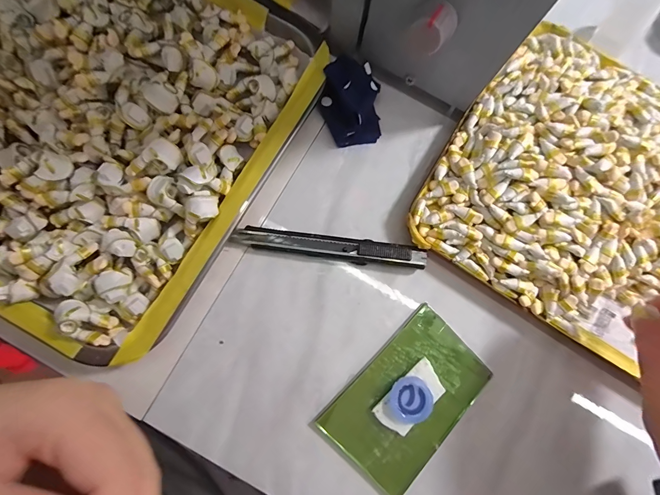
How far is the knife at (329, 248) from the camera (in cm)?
22.1
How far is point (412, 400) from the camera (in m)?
0.200
